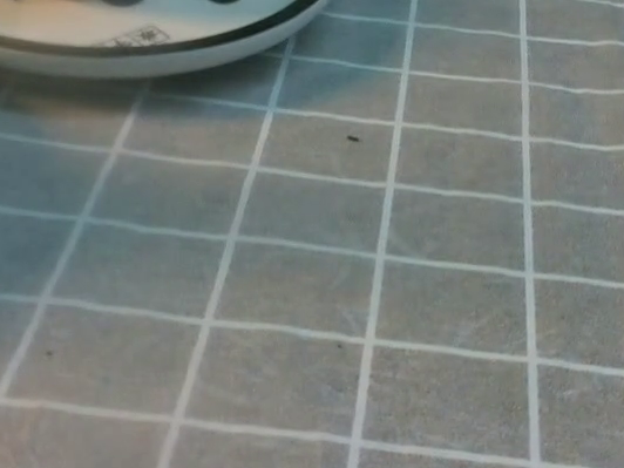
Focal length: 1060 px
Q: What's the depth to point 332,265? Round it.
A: 34 cm
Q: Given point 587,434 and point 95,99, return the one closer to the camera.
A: Point 587,434
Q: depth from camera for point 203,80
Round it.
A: 42 cm
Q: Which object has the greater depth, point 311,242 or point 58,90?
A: Point 58,90
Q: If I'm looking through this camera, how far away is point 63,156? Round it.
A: 38 cm
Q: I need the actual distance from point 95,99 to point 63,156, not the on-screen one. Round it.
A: 4 cm
